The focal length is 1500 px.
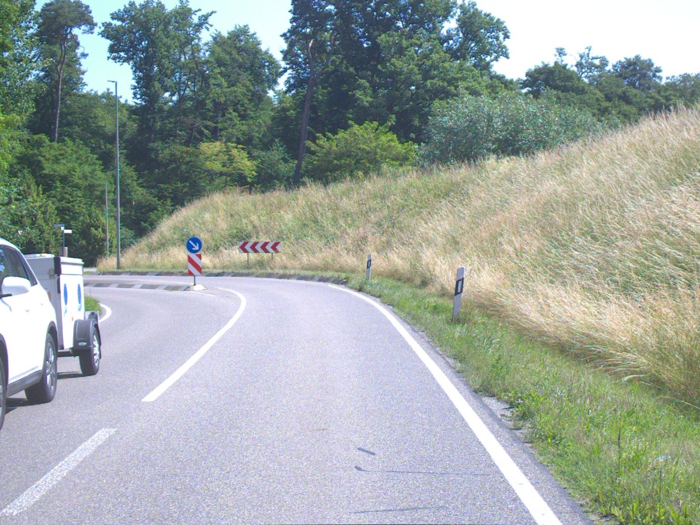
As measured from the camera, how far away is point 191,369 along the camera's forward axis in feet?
58.7

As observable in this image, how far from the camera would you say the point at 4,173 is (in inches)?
1497

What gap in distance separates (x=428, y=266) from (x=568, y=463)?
3739 centimetres

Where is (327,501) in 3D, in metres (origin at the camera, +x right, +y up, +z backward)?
(-0.13, -1.36, -8.59)

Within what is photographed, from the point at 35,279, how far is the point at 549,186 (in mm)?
34019

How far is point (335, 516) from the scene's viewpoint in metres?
8.16

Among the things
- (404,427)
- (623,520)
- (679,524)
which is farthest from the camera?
(404,427)

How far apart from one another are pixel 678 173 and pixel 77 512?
25537 millimetres

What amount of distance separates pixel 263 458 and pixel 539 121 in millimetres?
66286

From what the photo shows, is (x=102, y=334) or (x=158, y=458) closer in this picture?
(x=158, y=458)

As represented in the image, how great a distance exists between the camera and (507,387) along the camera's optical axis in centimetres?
1408

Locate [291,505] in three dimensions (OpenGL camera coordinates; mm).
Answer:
(-335, -1390, -8617)

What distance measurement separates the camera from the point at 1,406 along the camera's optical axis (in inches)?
480

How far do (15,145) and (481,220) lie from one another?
52.5 feet

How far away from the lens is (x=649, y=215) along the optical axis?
2622 centimetres

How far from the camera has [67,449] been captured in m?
11.1

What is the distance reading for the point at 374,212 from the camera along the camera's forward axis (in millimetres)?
67723

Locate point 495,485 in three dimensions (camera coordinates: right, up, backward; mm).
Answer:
(876, -1341, -9054)

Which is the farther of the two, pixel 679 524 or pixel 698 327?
pixel 698 327

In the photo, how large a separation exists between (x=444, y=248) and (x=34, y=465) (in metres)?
34.7

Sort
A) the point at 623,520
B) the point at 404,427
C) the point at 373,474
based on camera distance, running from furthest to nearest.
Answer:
the point at 404,427 > the point at 373,474 > the point at 623,520

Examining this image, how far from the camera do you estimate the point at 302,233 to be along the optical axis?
71.7m

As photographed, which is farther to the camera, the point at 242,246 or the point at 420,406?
the point at 242,246
